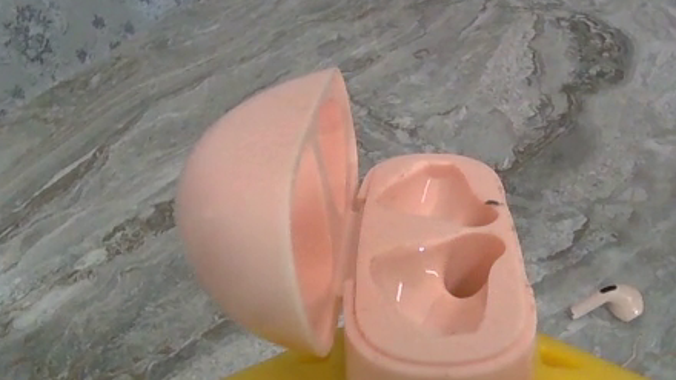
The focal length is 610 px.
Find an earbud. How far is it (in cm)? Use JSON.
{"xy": [624, 300], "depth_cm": 27.2}
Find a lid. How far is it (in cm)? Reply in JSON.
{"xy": [269, 177], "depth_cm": 5.8}
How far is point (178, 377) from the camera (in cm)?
27.2
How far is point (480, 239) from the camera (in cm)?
7.5
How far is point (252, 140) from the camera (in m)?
0.064
